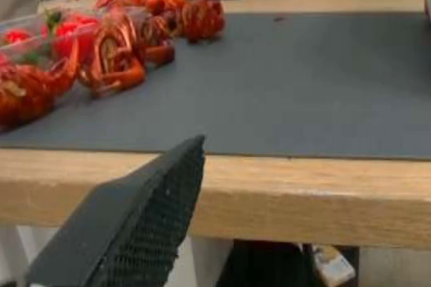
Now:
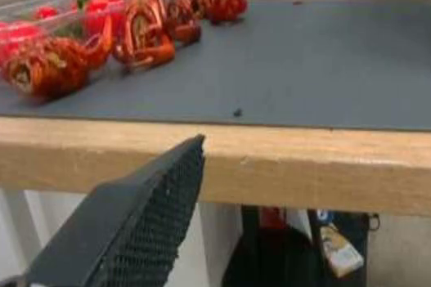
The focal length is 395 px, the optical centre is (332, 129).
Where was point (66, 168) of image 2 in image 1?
[19, 201]
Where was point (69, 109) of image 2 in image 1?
[28, 138]
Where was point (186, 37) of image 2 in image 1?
[159, 58]
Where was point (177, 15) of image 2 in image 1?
[151, 36]
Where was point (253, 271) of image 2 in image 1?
[244, 284]
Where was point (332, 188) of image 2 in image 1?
[286, 220]
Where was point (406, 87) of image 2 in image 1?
[372, 111]
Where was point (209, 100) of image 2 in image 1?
[172, 126]
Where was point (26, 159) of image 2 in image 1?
out of view
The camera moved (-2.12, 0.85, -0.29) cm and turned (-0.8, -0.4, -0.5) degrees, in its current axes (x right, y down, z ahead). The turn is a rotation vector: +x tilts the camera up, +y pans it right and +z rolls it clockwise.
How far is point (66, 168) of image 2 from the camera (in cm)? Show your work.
Match in image 1: (19, 201)
Lens distortion: small, but non-square pixels can throw off triangulation
Depth by eye: about 21.1 cm
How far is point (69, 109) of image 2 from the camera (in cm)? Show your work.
Match in image 1: (28, 138)
Lens distortion: small
Corrected for the turn = (28, 138) rotated by (0.8, 0.4, 0.5) degrees = (32, 130)
Disparity in x = 32 - 69 = -37 px
Pixels from centre = 32 - 332 = -300 px
Depth = (focal length * move right - pixels from centre * move ahead) / disparity = (395 * (-2.12) - (-300) * (-0.29)) / (-37) = (-837.4 - 87) / (-37) = -924.4 / (-37) = 25.0 cm
